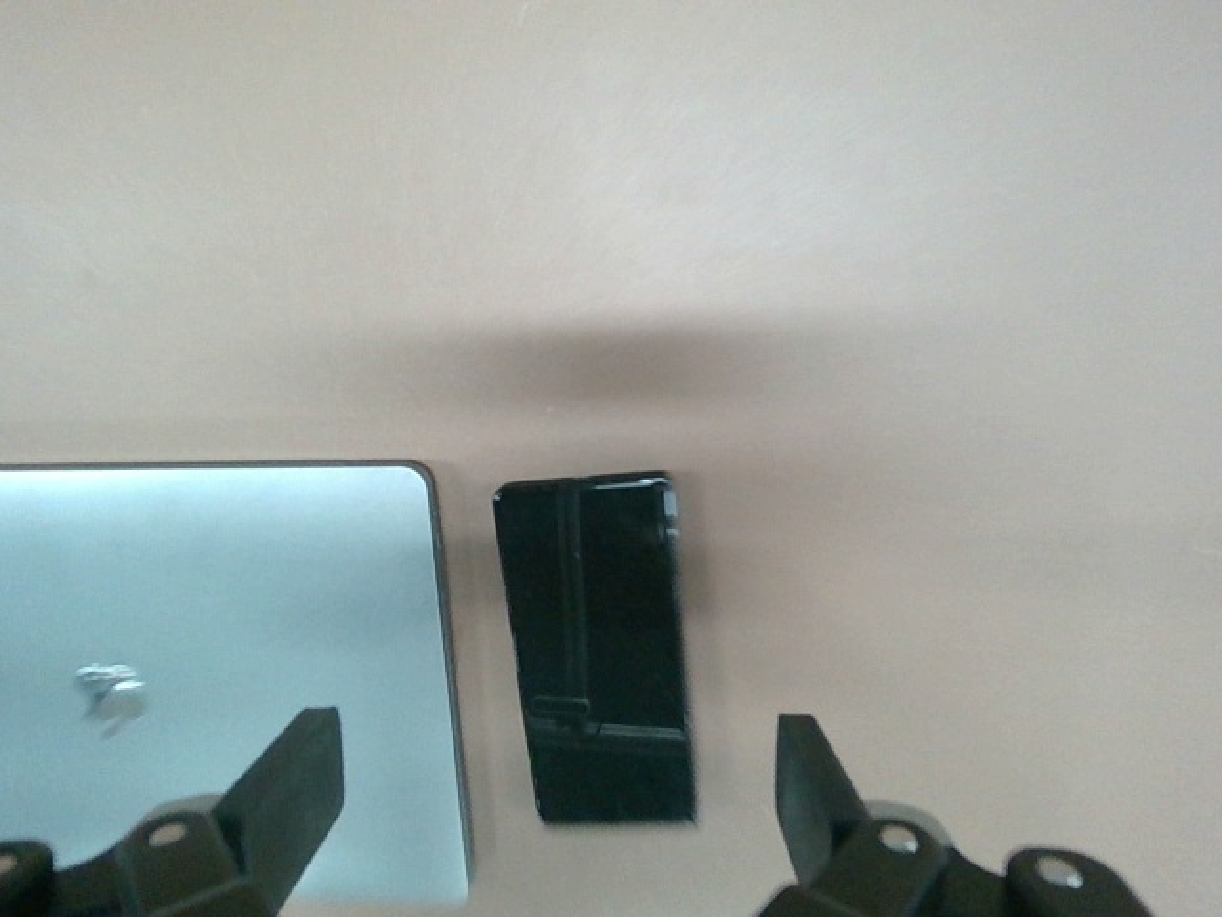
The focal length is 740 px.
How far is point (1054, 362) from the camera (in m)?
0.27
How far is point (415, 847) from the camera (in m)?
0.33
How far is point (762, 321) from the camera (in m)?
0.28
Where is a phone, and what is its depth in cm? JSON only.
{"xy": [590, 644], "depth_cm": 30.4}
